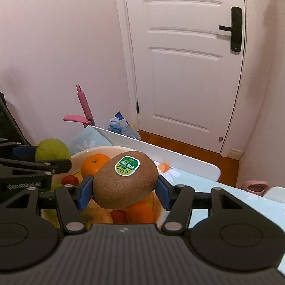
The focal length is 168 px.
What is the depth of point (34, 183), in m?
0.13
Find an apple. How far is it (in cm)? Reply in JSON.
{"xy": [52, 149], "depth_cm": 20.6}
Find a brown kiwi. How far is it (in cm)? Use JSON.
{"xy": [125, 184], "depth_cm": 11.7}
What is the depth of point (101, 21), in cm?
84.6
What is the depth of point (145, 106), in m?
1.37
